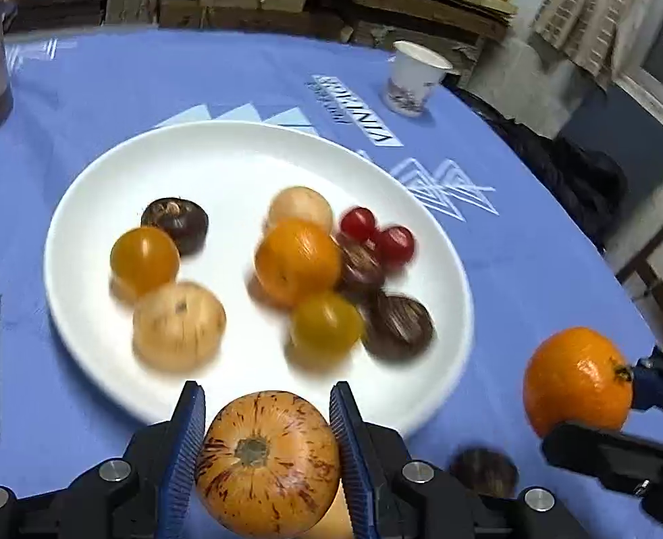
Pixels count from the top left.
[request] Need depth of the striped orange-brown fruit at (268, 467) from the camera.
[A] 0.159 metres
[B] 0.092 metres
[reply] [B] 0.092 metres
[request] Distance to the paper cup at (415, 82) exceeds distance to point (275, 393) by how much?
[A] 0.364 metres
[B] 0.545 metres
[reply] [A] 0.364 metres
[request] How far from the camera would you say the white plate at (84, 207) is?
[A] 0.147 metres
[B] 0.215 metres
[reply] [B] 0.215 metres
[request] Please give distance of point (483, 506) from point (275, 393).
[A] 0.041 metres
[B] 0.096 metres
[C] 0.063 metres
[reply] [C] 0.063 metres
[request] Can you tell if point (250, 363) is closer to the camera than point (483, 506)?
[A] No
[B] Yes
[reply] [A] No
[request] At what distance from the camera does point (458, 92) appear?
[A] 1.657 metres
[B] 2.908 metres
[C] 8.966 metres
[D] 5.106 metres
[reply] [A] 1.657 metres
[request] How much distance separates the camera from point (242, 269)?
[A] 1.135 metres
[B] 0.414 metres
[C] 0.250 metres
[D] 0.686 metres
[reply] [C] 0.250 metres
[request] Please give distance of the paper cup at (415, 82) from the white plate at (84, 207).
[A] 0.168 metres
[B] 0.107 metres
[C] 0.263 metres
[D] 0.411 metres
[reply] [D] 0.411 metres
